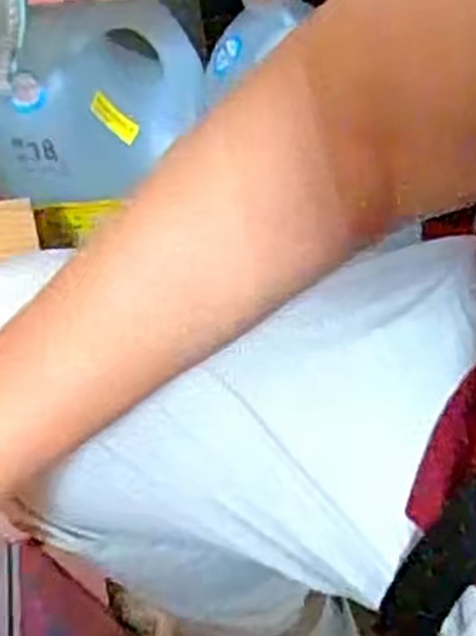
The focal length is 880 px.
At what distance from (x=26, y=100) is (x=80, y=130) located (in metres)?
0.053

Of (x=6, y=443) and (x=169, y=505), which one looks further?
(x=169, y=505)

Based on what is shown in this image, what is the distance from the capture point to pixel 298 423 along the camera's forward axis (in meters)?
0.451

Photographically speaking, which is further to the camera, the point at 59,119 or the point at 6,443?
the point at 59,119

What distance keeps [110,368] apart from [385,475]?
176 mm

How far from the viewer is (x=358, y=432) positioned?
45.5cm

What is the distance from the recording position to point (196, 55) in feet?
2.158

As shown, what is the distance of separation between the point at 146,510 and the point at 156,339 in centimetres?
16.2

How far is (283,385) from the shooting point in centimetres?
44.9

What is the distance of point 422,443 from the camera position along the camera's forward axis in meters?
0.457

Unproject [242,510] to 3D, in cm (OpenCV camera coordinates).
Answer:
(0.2, 9.7, 47.0)

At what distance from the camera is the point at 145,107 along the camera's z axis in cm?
67.5

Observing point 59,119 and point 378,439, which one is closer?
point 378,439

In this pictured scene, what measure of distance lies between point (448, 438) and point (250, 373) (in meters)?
0.099

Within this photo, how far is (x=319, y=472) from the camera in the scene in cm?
45.4

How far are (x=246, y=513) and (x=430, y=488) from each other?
0.097 meters

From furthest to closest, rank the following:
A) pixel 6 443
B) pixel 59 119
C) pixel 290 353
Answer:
pixel 59 119, pixel 290 353, pixel 6 443

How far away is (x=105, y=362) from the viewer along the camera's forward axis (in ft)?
1.118

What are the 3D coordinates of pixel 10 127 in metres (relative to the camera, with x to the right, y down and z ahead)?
(-0.168, -0.140, 0.633)

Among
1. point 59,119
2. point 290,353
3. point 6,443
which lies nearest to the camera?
point 6,443

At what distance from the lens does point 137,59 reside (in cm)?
63.8

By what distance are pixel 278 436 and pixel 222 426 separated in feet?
0.093

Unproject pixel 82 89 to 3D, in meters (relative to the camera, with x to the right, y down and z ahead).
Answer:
(-0.116, -0.170, 0.637)
